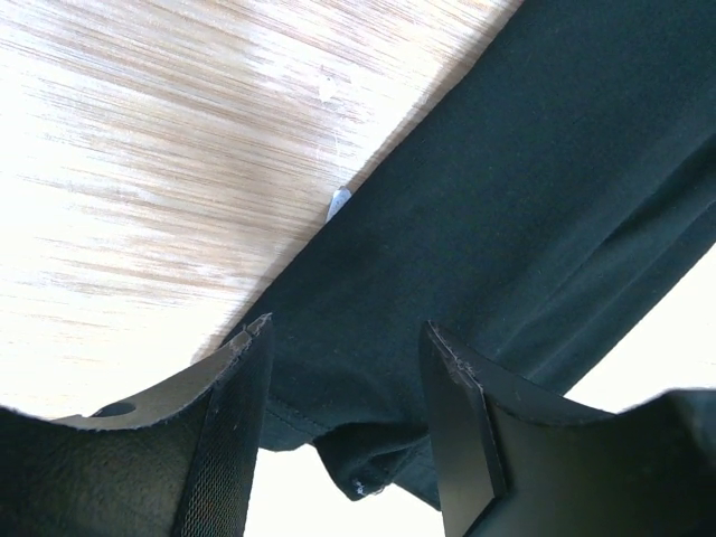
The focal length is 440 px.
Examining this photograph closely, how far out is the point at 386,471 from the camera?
209 millimetres

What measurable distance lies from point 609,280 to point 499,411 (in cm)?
16.1

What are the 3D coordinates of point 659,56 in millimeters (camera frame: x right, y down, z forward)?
(113, -81, 163)

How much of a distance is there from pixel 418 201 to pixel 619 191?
0.283 ft

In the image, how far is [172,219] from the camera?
145 millimetres

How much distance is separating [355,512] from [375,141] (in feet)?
0.681

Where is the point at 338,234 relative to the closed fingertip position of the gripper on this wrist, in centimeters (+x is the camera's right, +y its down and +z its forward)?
(-0.4, -3.2, 1.3)

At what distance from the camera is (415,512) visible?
268 millimetres

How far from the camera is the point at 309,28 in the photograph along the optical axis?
0.433 ft

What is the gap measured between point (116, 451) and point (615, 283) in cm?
21.4

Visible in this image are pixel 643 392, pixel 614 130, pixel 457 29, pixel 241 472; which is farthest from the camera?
pixel 643 392

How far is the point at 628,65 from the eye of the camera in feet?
0.535

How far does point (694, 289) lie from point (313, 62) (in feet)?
0.814

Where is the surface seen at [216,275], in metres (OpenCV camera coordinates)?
(-0.052, 0.002, 0.159)

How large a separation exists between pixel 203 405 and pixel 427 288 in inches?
4.77

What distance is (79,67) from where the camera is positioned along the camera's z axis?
119 mm

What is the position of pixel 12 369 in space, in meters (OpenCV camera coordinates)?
(-0.121, 0.035, 0.152)

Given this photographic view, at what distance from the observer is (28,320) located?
146mm

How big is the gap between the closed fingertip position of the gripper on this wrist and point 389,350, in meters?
0.047

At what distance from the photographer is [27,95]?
11.9 centimetres

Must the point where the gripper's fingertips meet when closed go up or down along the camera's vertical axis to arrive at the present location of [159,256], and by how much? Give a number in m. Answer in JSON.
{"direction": "up", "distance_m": 0.023}

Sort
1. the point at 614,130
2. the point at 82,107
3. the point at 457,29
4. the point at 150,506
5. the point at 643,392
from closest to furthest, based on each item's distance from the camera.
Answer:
the point at 150,506 < the point at 82,107 < the point at 457,29 < the point at 614,130 < the point at 643,392

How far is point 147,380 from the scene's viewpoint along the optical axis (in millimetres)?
170

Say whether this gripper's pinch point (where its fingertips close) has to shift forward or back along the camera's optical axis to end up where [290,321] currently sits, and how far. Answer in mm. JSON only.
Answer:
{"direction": "forward", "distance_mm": 24}

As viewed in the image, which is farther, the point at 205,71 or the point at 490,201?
the point at 490,201

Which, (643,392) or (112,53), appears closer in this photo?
(112,53)

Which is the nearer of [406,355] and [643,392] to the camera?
[406,355]
